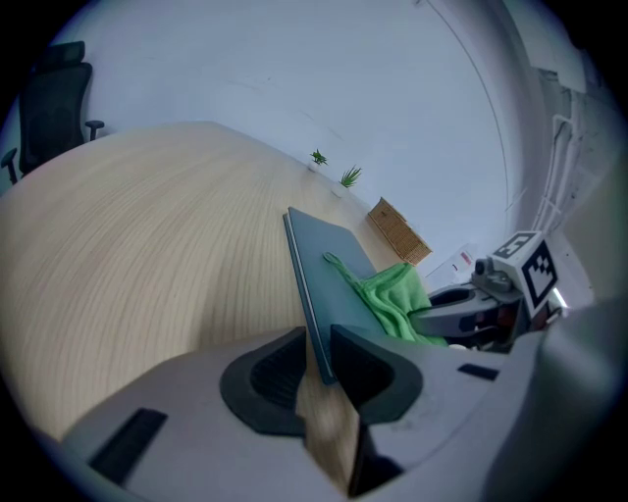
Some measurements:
Tell me the distance from the camera to the spot at (231, 255). Reply in plain English.
The image puts the spot at (231, 255) at a depth of 13.1 cm.
Note to self: check how much farther the spot at (281, 172) is from the camera than the cloth at (396, 293). Reply in plain English.
Relative to the camera, the spot at (281, 172) is deeper than the cloth at (396, 293) by 23.4 cm.
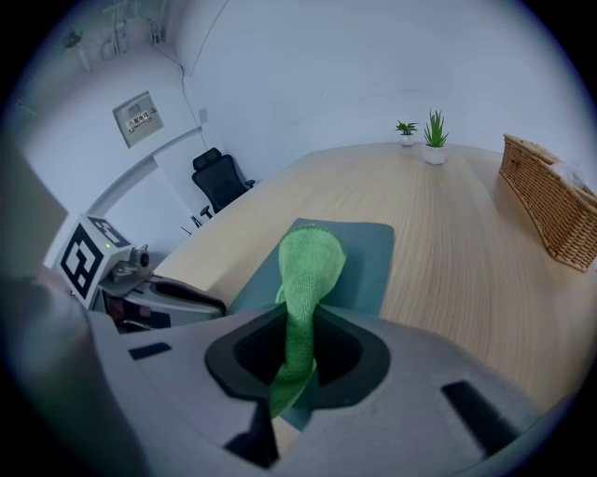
Tell me the distance from the camera to the spot at (299, 197). Reply in plain English.
The image puts the spot at (299, 197) at a depth of 34.1 cm.
Note to self: check how much farther the spot at (233, 158) is from the camera than the spot at (311, 308). Reply in plain English.
Relative to the camera, the spot at (233, 158) is deeper than the spot at (311, 308) by 142.1 cm.
